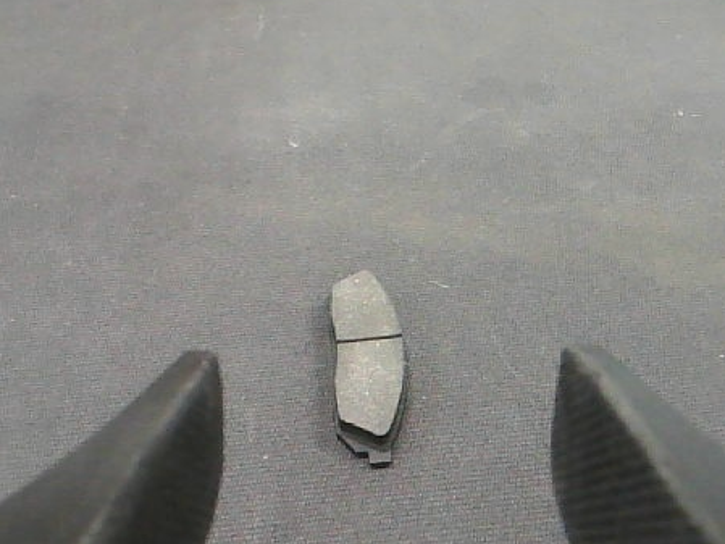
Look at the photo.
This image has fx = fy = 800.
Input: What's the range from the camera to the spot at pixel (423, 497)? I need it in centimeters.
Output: Approximately 35.0 cm.
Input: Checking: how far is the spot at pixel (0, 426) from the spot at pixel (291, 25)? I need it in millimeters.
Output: 402 mm
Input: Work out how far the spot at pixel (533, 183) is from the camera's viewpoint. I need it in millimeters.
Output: Maybe 500 mm.
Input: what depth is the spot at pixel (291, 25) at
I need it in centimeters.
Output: About 65.1 cm.
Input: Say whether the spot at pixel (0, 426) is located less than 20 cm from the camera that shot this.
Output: No
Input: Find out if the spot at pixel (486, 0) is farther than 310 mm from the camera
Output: Yes
